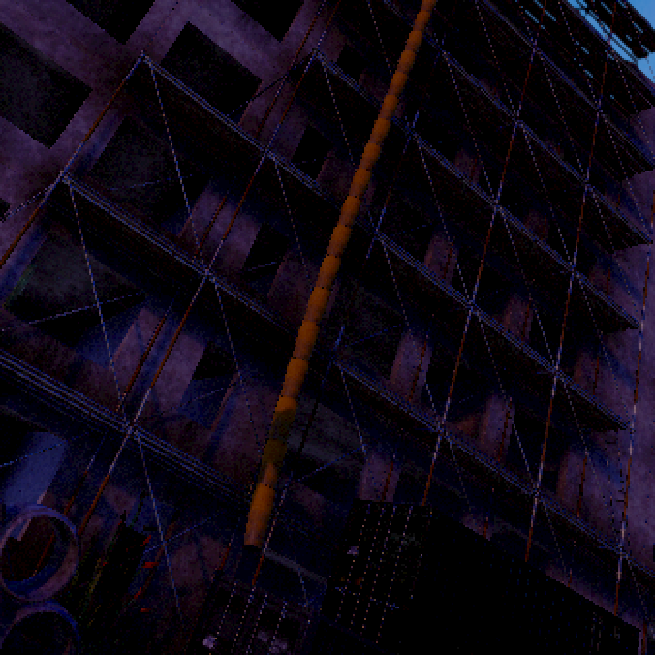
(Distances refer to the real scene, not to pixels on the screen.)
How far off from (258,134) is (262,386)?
732cm

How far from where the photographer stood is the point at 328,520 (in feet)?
57.4

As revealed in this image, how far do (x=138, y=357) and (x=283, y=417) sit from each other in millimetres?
3972

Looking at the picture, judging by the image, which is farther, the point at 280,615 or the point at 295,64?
the point at 295,64

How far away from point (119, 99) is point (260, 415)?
9249mm

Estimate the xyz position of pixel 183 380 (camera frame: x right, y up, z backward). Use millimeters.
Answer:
(-3657, -1319, -15423)

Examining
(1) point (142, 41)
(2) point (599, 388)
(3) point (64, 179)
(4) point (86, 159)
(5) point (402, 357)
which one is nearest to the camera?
(3) point (64, 179)

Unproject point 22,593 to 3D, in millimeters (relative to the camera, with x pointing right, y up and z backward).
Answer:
(-4325, -3756, -8624)

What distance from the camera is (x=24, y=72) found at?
15.9 meters

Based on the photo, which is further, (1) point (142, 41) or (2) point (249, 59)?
(2) point (249, 59)

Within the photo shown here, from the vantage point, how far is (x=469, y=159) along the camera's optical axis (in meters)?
24.0

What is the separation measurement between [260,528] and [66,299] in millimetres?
10988

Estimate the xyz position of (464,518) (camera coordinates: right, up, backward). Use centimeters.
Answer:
(393, -567, -2080)

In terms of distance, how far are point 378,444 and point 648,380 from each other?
1465 centimetres

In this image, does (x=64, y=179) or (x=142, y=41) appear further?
(x=142, y=41)

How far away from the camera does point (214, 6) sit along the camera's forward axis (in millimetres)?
17813

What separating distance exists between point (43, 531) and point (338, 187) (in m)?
12.8

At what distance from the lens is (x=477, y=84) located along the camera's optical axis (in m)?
22.2

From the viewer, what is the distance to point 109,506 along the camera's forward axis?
13.9 metres

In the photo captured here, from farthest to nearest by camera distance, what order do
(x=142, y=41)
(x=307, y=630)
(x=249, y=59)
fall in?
(x=249, y=59)
(x=142, y=41)
(x=307, y=630)

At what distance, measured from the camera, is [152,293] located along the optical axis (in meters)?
15.2

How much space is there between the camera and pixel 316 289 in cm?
1533

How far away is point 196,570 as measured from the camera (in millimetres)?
14972
